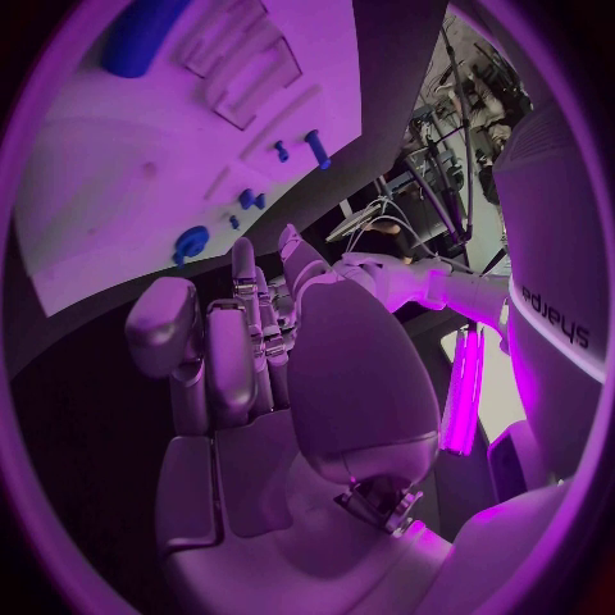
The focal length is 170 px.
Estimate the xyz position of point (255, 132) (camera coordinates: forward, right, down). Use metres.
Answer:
(0.150, -0.052, -0.155)

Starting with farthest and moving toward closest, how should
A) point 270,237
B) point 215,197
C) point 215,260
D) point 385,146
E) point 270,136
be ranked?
1. point 270,237
2. point 215,260
3. point 385,146
4. point 215,197
5. point 270,136

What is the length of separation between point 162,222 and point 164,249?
6.8 centimetres

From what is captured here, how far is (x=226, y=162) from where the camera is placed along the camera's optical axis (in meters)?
0.165

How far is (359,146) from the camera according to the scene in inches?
11.61

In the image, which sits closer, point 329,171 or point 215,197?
point 215,197

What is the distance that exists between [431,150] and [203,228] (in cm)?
81.2

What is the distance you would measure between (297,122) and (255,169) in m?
0.079

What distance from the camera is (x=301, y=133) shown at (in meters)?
0.186

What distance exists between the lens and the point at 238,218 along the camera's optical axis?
1.015 feet

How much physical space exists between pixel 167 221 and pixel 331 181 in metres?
0.388

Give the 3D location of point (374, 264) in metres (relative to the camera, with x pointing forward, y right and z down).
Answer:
(0.310, 0.138, -0.065)

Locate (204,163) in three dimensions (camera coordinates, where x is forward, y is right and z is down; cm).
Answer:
(14.6, -10.8, -12.6)

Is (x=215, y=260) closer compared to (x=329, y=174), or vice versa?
(x=329, y=174)

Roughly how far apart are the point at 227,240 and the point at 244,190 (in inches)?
6.30

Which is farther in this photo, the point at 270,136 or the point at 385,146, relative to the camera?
the point at 385,146

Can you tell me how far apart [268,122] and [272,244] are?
53.2 cm

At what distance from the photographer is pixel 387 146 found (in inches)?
13.52

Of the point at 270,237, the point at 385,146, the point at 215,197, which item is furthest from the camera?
the point at 270,237

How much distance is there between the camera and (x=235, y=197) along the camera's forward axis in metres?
0.241

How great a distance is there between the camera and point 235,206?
26.5cm

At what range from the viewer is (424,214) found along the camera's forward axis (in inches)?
47.60

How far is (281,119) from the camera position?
149mm
